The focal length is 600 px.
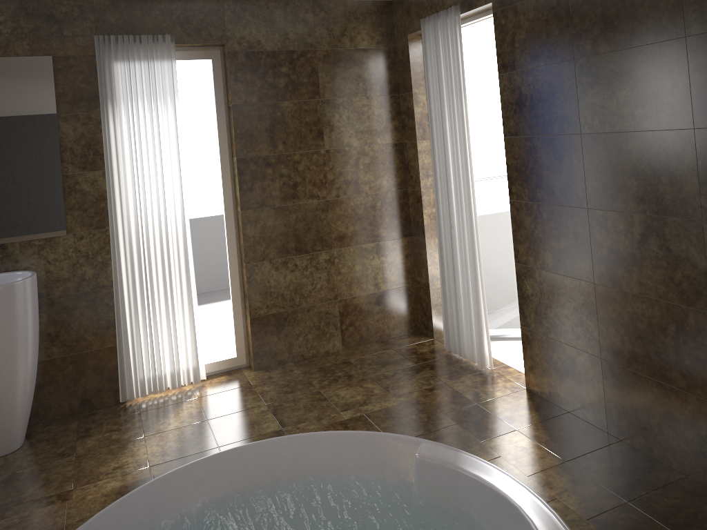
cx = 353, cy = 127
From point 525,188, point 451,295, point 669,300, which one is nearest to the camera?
point 669,300

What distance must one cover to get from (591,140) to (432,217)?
1.73 metres

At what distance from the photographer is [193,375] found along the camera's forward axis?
3758mm

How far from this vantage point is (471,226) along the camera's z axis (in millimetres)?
3659

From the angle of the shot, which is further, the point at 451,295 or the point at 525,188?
the point at 451,295

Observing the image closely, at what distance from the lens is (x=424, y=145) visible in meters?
4.33

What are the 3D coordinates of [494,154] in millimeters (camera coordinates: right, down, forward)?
(1007, 194, 4277)

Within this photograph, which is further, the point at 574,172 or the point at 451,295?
the point at 451,295

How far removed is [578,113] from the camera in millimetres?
2853

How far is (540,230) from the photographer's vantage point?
3.16 meters

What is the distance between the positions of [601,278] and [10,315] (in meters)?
2.96

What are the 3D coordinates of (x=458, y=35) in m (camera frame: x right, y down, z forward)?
(0.65, -0.57, 3.68)

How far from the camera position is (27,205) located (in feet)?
11.4

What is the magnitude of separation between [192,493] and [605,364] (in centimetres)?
192

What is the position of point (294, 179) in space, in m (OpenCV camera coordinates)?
(-0.41, 0.36, 4.14)

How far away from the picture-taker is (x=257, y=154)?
4042 mm

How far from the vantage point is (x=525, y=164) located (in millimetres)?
3231

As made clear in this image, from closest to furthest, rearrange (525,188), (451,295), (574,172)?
(574,172) < (525,188) < (451,295)

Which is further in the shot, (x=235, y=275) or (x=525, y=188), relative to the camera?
(x=235, y=275)

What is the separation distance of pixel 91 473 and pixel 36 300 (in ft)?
3.09

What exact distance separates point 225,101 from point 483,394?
96.2 inches

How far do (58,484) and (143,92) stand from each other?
6.99 feet

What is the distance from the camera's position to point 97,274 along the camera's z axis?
3621mm
